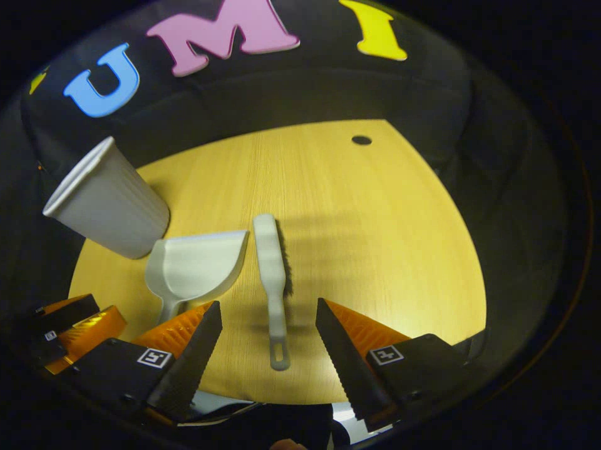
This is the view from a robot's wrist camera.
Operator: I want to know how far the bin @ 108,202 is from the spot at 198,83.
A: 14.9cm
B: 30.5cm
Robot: B
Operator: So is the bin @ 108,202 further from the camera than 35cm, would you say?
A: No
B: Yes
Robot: A
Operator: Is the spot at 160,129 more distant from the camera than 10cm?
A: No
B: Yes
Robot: B
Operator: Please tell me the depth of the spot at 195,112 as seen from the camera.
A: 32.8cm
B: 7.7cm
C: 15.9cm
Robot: A
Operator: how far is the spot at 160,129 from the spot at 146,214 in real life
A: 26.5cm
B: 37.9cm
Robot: A
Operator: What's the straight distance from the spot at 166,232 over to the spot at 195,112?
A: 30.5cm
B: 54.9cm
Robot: A
